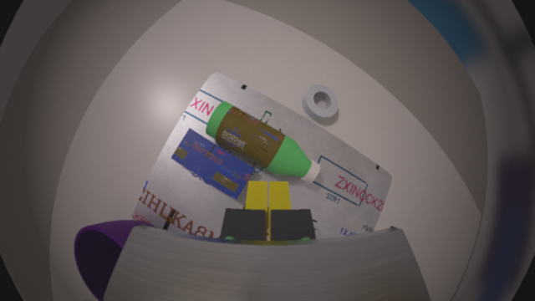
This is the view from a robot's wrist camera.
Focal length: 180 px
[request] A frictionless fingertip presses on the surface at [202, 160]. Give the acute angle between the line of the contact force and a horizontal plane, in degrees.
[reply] roughly 90 degrees
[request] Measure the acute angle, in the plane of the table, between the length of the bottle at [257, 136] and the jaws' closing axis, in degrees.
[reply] roughly 28 degrees
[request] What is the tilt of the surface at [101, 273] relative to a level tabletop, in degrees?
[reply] roughly 86 degrees
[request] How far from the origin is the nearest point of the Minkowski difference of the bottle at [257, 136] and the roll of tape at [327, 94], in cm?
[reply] roughly 6 centimeters
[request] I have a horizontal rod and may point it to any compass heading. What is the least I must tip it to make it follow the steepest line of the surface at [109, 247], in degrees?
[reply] roughly 80 degrees
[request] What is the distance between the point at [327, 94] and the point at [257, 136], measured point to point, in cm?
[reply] roughly 15 centimeters
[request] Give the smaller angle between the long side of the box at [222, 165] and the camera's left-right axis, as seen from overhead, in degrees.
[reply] roughly 30 degrees
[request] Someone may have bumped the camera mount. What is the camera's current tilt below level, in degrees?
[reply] roughly 78 degrees
